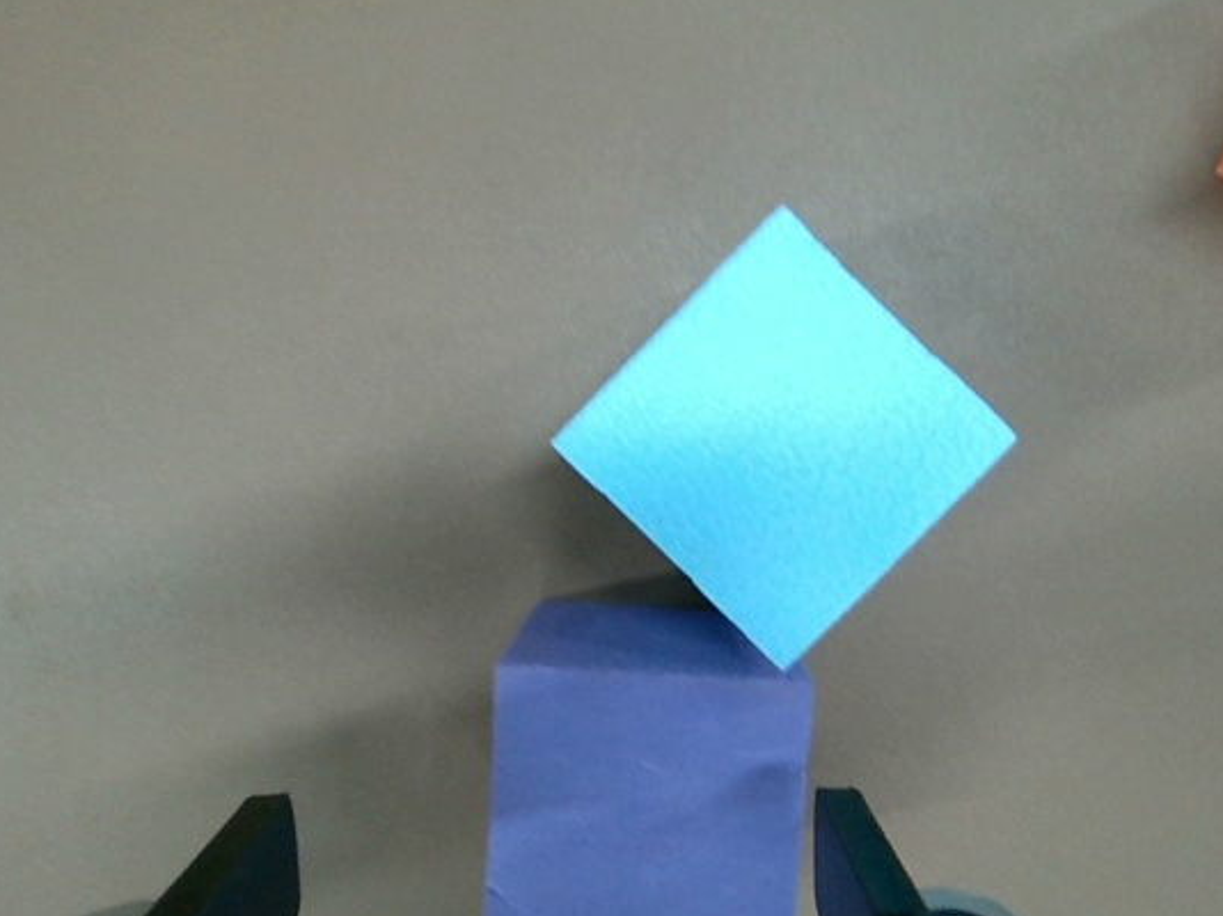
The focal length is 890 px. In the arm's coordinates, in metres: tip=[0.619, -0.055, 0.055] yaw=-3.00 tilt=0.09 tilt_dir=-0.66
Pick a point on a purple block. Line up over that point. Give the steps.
Purple block: at (651, 736)
Spot straight below the gripper: (558, 802)
Error right in the image ≈ 0.018 m
Error up in the image ≈ 0.013 m
Image right, in the arm's axes = (cos(yaw), sin(yaw)) = (cos(-3.00), sin(-3.00)) = (-0.990, -0.141)
Image up, in the arm's axes = (-sin(yaw), cos(yaw)) = (0.141, -0.990)
Move = error right * image right + error up * image up = 0.018 * (-0.990, -0.141) + 0.013 * (0.141, -0.990) = (-0.016, -0.015) m
New position = tip + move = (0.619, -0.055) + (-0.016, -0.015) = (0.603, -0.070) m
Distance to move = sqrt((-0.016)^2 + (-0.015)^2) = 0.022 m
Lined up already (within 0.02 m)? 0.022 >= 0.02, so no
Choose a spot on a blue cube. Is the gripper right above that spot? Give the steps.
Blue cube: at (784, 438)
Spot straight below the gripper: (558, 802)
Error right in the image ≈ 0.042 m
Error up in the image ≈ 0.068 m
Image right, in the arm's axes = (cos(yaw), sin(yaw)) = (cos(-3.00), sin(-3.00)) = (-0.990, -0.141)
Image up, in the arm's axes = (-sin(yaw), cos(yaw)) = (0.141, -0.990)
Move = error right * image right + error up * image up = 0.042 * (-0.990, -0.141) + 0.068 * (0.141, -0.990) = (-0.032, -0.073) m
New position = tip + move = (0.619, -0.055) + (-0.032, -0.073) = (0.587, -0.128) m
Distance to move = sqrt((-0.032)^2 + (-0.073)^2) = 0.080 m
Lined up (within 0.02 m)? 0.080 >= 0.02, so no
